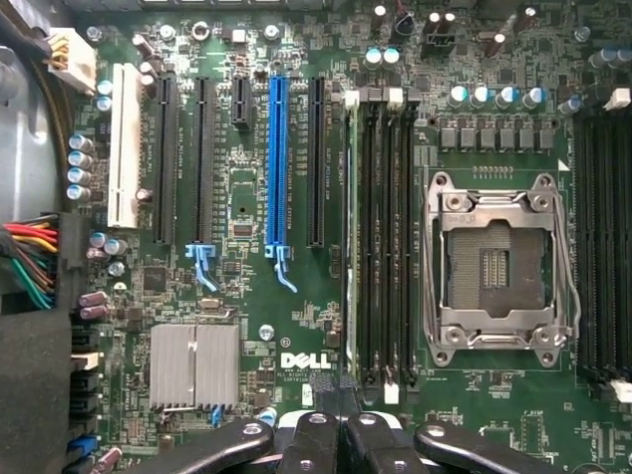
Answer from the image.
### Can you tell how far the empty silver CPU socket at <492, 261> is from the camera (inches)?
8.3 in

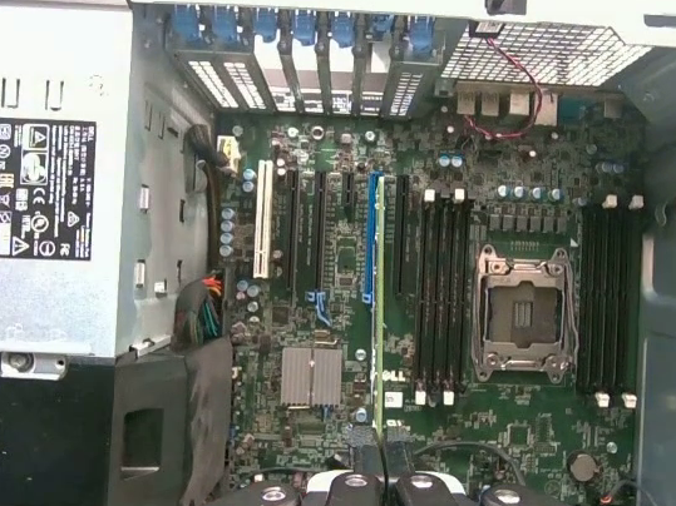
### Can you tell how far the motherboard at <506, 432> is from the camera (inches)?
14.5 in

